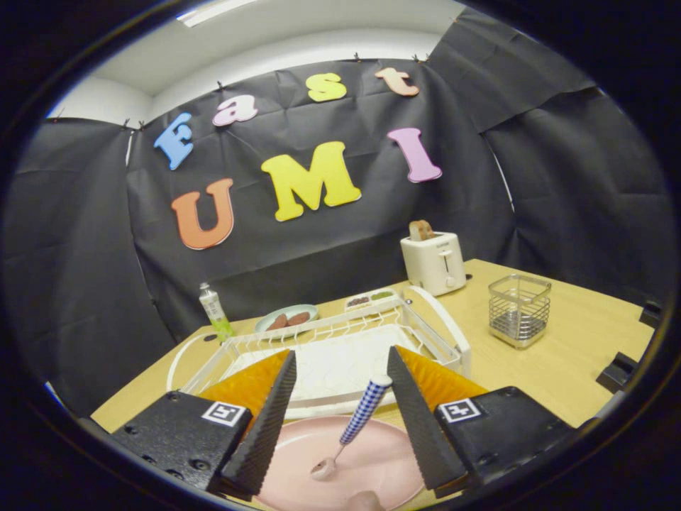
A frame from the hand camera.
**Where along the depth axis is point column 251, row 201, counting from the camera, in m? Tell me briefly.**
The camera is 0.833 m from point column 251, row 201.

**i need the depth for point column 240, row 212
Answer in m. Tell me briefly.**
0.833 m or so.

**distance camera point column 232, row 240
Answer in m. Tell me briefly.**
Looks like 0.840 m.

